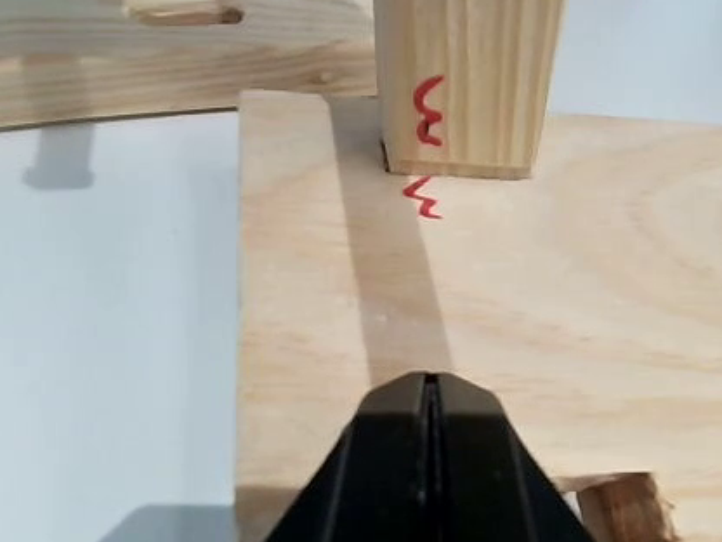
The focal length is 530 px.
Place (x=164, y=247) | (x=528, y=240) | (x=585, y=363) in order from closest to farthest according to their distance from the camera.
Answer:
(x=585, y=363) < (x=528, y=240) < (x=164, y=247)

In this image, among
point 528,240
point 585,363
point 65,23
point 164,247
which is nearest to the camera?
point 585,363

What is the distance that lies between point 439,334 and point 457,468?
0.05 meters

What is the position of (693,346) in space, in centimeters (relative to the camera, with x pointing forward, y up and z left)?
(11.4, -1.7, -7.8)

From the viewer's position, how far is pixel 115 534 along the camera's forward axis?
111 mm

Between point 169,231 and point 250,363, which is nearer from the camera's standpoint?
point 250,363

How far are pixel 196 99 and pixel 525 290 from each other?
14.6cm

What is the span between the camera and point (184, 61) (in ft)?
0.73

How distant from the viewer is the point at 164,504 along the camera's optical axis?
4.53 inches

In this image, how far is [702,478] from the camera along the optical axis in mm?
91

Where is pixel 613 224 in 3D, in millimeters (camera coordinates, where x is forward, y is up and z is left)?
(143, 13, -70)

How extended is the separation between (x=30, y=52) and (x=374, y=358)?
0.620 feet

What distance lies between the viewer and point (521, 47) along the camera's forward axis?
0.14m

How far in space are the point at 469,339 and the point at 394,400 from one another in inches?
1.54

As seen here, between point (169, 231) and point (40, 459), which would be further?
point (169, 231)

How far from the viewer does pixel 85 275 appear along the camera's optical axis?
0.525 feet

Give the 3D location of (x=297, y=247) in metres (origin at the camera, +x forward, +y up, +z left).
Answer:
(0.133, 0.005, 0.015)

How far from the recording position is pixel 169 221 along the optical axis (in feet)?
0.57

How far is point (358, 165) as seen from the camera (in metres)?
0.15

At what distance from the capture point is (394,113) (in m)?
0.15

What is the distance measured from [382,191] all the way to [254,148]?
0.04m

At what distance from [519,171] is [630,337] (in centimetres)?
5.7

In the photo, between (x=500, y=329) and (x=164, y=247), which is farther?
(x=164, y=247)
